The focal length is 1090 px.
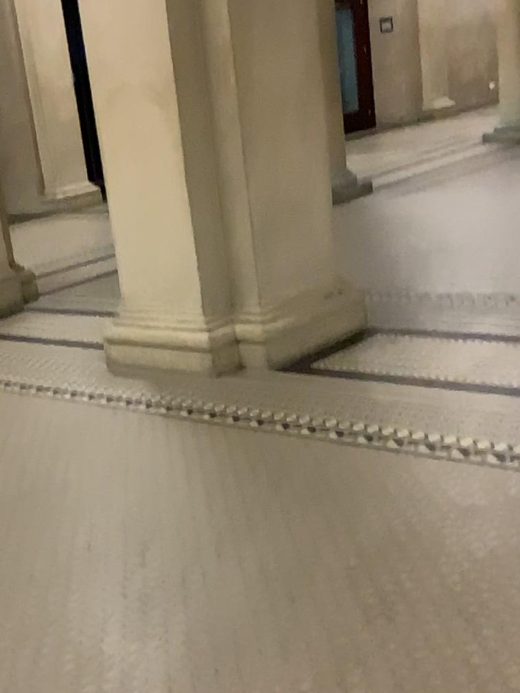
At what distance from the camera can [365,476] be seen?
12.0 ft

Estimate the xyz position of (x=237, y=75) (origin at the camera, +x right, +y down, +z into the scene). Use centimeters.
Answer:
(-10, -121, 494)

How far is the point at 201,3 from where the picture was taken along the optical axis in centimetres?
484

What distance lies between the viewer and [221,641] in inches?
105

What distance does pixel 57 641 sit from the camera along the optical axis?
2.74 m

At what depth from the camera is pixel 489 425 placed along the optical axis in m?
3.97

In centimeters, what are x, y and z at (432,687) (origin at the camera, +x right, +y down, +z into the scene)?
(38, 74, 239)

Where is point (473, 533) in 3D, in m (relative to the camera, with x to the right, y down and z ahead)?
(0.60, 0.53, 3.13)

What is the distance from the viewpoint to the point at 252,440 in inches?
163

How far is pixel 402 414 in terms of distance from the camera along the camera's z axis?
4.20 metres

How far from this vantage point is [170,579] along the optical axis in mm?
3027

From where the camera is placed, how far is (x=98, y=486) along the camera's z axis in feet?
12.4
